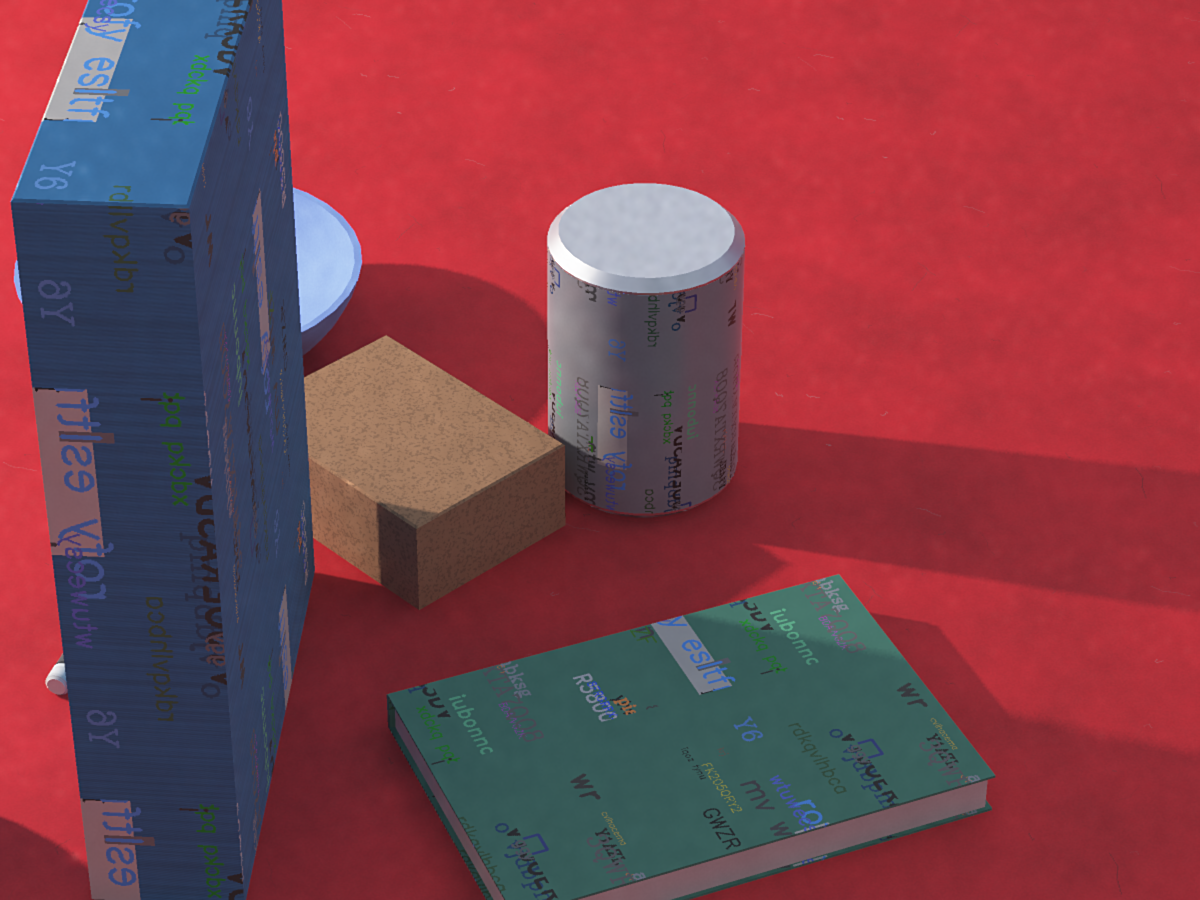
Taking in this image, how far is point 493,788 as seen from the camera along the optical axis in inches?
44.33

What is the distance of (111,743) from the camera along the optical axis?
3.484ft

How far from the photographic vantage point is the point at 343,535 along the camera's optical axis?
1245 mm

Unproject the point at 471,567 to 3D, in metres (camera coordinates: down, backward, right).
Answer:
(0.044, -1.239, -0.048)

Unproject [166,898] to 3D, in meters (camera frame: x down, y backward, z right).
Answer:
(0.149, -1.101, -0.144)

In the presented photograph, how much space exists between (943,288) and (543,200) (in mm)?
184

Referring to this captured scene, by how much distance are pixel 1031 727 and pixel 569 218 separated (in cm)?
25.7

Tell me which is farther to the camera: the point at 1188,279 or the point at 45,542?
the point at 1188,279

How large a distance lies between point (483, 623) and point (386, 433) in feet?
0.278

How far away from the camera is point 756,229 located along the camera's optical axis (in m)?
1.443

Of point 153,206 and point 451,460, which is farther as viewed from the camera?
point 451,460

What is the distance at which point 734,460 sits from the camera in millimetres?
1287

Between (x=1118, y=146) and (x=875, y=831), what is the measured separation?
0.482 m

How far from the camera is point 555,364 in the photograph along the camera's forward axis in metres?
1.255

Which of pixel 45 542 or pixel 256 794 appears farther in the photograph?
pixel 45 542

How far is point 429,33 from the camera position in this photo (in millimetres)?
1583

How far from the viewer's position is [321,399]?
1.270 metres
